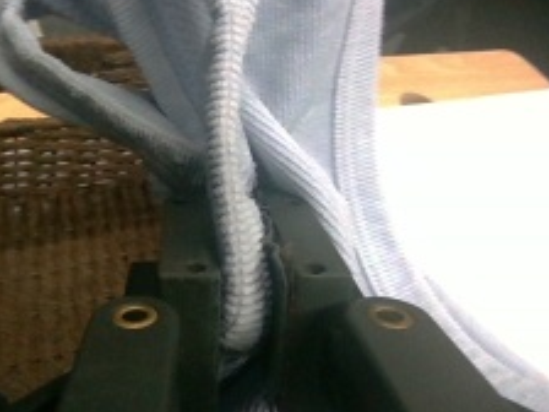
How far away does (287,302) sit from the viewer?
83mm

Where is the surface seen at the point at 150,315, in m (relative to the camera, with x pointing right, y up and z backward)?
(-0.017, -0.015, -0.072)

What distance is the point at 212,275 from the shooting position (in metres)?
0.080

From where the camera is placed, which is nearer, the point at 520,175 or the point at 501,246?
the point at 501,246

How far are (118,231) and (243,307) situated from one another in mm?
257

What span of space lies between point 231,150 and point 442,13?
1.639m

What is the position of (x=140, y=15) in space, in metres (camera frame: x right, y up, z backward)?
(-0.027, 0.038, -0.105)

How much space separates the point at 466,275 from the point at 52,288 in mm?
304

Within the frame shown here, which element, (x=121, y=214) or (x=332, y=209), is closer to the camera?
(x=332, y=209)

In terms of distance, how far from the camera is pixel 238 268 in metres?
0.087

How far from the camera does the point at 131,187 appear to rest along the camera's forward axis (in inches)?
13.77

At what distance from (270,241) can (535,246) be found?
0.447 m

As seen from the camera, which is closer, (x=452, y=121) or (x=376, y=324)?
(x=376, y=324)

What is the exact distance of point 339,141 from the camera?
13.2cm

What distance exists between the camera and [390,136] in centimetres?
51.2

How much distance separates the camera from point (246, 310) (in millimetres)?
87

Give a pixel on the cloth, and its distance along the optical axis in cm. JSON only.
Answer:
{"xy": [275, 69], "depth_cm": 12.7}

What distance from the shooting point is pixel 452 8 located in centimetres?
154.9
